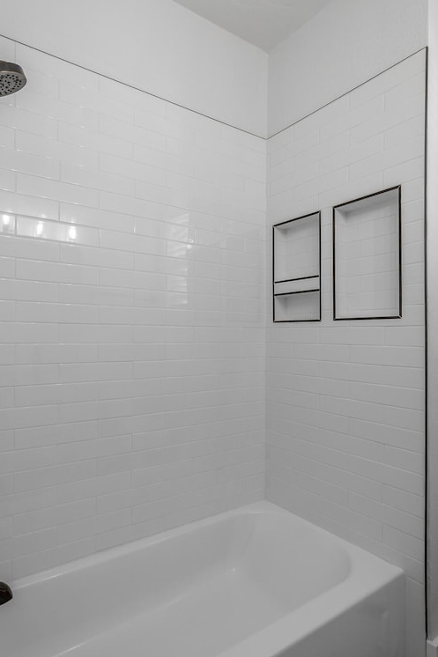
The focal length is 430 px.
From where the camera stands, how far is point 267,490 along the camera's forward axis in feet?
7.72

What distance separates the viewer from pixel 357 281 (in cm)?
197

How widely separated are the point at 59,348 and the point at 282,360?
1.15m

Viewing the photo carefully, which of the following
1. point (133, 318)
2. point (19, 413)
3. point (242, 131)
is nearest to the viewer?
point (19, 413)

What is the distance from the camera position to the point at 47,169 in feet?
5.35

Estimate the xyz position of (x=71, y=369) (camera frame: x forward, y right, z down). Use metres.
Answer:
(1.70, -0.60, 0.17)

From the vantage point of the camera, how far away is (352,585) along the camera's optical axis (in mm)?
1620

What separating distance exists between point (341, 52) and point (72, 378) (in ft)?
6.20

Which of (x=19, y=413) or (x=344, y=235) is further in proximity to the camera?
(x=344, y=235)

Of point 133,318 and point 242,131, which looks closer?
point 133,318

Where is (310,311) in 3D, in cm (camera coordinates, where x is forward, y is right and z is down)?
(219, 46, -9)

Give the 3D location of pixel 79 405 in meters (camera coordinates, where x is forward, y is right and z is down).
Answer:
(1.72, -0.57, 0.31)

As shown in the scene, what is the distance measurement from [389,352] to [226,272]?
2.86 feet

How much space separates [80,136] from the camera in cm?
172

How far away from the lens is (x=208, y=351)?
83.9 inches

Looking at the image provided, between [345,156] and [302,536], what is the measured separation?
70.3 inches

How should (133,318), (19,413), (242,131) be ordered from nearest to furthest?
(19,413)
(133,318)
(242,131)

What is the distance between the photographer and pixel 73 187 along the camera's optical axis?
5.56ft

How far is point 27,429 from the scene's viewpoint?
1.59m

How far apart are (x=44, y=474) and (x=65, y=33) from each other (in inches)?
68.8

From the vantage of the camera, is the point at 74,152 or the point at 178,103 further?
the point at 178,103

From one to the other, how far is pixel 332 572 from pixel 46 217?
189cm

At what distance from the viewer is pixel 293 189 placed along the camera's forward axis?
221cm
